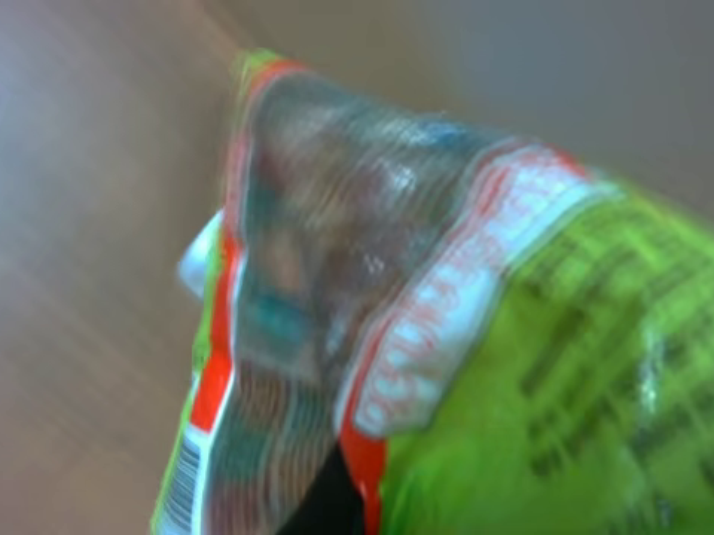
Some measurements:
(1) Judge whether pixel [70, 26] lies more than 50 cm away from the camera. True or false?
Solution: False
